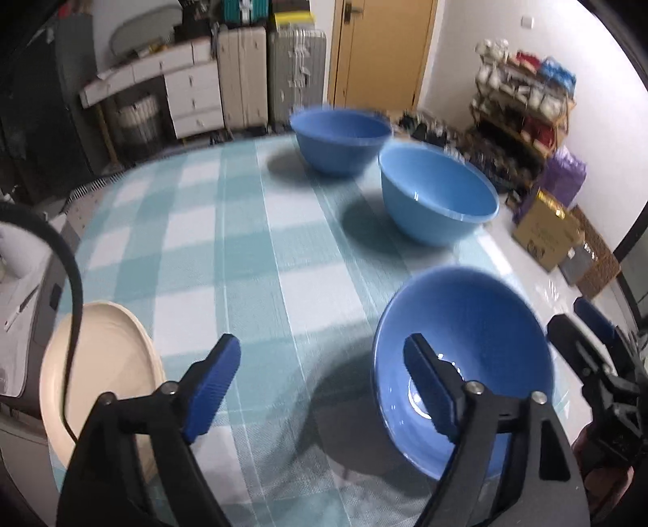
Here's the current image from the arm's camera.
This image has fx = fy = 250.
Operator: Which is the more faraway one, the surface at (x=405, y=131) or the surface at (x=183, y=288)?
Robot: The surface at (x=405, y=131)
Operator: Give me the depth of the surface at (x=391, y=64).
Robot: 158.8 cm
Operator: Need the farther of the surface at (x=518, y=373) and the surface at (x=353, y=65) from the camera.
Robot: The surface at (x=353, y=65)
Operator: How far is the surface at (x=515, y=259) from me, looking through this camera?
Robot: 92.9 cm
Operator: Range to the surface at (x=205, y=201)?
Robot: 33.9 cm
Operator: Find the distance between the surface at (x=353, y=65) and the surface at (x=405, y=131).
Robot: 76.4 cm
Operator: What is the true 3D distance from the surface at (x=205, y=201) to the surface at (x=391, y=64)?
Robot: 226.3 cm
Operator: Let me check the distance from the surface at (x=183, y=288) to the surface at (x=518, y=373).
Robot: 35.3 cm
